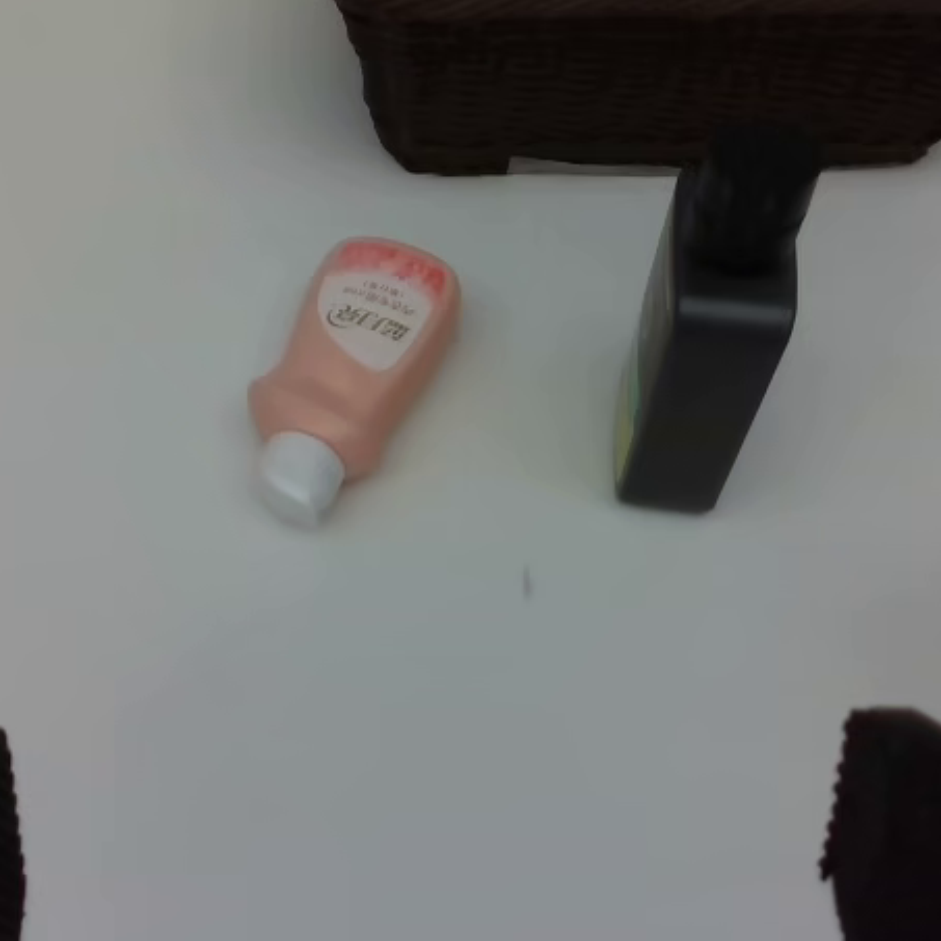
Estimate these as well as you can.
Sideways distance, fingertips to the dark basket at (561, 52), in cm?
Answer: Close to 6.2 cm right.
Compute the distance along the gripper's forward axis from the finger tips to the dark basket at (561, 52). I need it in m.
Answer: Roughly 0.385 m.
